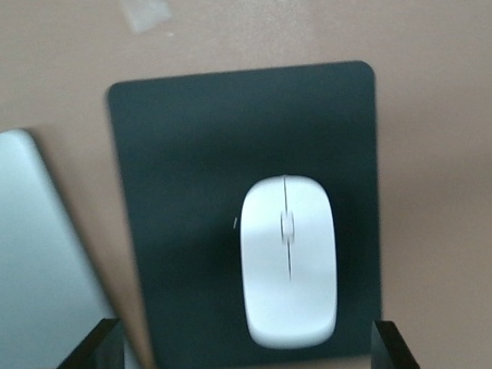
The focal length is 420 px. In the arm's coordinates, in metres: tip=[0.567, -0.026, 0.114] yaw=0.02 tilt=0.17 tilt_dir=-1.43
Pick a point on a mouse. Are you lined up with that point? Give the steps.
Mouse: pixel (287, 231)
Where the gripper would land: (255, 233)
Offset right in the picture ≈ 0.020 m
Offset up in the picture ≈ 0.002 m
Picture right, in the arm's axes = (cos(yaw), sin(yaw)) = (cos(0.02), sin(0.02)) = (1.000, 0.020)
Picture up, in the arm's axes = (-sin(yaw), cos(yaw)) = (-0.020, 1.000)
Move = offset right × picture right + offset up × picture up = 0.020 × (1.000, 0.020) + 0.002 × (-0.020, 1.000) = (0.020, 0.002) m
Target = tip + move = (0.567, -0.026) + (0.020, 0.002) = (0.587, -0.024) m
Length of the move = √(0.020² + 0.002²) = 0.02010 m
Lined up (within 0.02 m)? 0.02010 ≥ 0.02, so no
